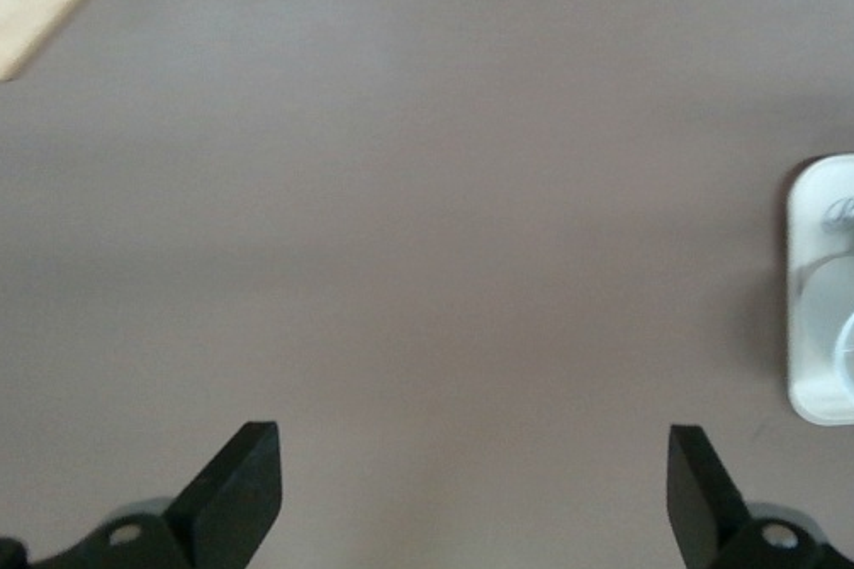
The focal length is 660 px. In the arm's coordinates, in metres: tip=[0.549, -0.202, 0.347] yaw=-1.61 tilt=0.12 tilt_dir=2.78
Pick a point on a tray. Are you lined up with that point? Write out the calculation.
Tray: pixel (832, 253)
Going straight down, the gripper lands at: (518, 200)
Error right in the picture ≈ 0.243 m
Error up in the picture ≈ -0.044 m
Picture right, in the arm's axes = (cos(yaw), sin(yaw)) = (cos(-1.61), sin(-1.61)) = (-0.039, -0.999)
Picture up, in the arm's axes = (-sin(yaw), cos(yaw)) = (0.999, -0.039)
Move = error right × picture right + error up × picture up = 0.243 × (-0.039, -0.999) + (-0.044) × (0.999, -0.039) = (-0.053, -0.241) m
Target = tip + move = (0.549, -0.202) + (-0.053, -0.241) = (0.496, -0.443) m
Distance to move = √((-0.053)² + (-0.241)²) = 0.247 m
Lined up (within 0.02 m)? 0.247 ≥ 0.02, so no
